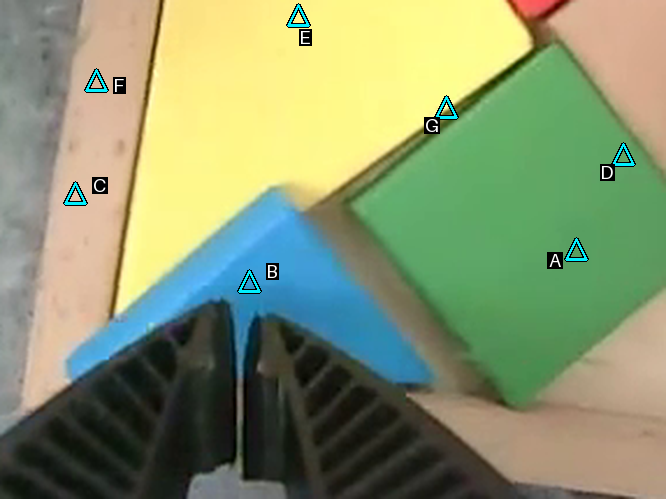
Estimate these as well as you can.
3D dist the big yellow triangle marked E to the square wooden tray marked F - 1.1 in
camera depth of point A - 5.7 in
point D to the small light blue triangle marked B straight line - 2.2 in
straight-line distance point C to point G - 2.0 in
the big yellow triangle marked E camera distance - 5.5 in
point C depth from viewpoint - 5.4 in
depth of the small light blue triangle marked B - 5.3 in
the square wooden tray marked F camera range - 5.4 in
